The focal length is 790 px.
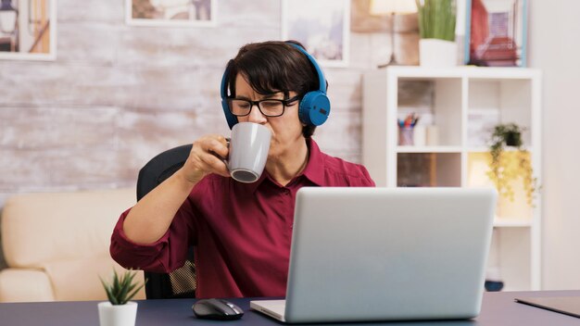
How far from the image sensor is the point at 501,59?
3.65 meters

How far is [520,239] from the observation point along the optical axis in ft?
12.1

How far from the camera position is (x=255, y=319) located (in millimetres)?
1393

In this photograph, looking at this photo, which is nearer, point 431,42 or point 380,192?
point 380,192

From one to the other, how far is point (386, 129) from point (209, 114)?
2.58ft

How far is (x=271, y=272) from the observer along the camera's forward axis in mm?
1724

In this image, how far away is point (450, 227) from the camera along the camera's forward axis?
1.32 m

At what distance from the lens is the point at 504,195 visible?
3547 mm

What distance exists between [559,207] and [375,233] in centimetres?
246

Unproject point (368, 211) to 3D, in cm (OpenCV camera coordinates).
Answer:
(13, 8, 128)

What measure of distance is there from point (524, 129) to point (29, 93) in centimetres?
221

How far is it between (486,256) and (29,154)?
2.50m

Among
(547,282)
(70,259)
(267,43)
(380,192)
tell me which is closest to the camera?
(380,192)

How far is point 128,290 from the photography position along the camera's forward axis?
1171mm

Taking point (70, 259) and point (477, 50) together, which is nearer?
point (70, 259)

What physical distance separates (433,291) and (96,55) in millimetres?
2446

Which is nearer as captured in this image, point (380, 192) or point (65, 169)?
point (380, 192)

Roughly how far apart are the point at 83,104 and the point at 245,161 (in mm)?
2153

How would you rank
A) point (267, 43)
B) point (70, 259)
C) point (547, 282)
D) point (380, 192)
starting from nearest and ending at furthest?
point (380, 192), point (267, 43), point (70, 259), point (547, 282)

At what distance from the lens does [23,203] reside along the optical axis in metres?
3.16

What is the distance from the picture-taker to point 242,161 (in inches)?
56.7

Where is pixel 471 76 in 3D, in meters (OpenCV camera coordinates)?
(0.80, -0.38, 3.49)

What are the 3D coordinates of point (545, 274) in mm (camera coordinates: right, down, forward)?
(1179, 516, 3648)
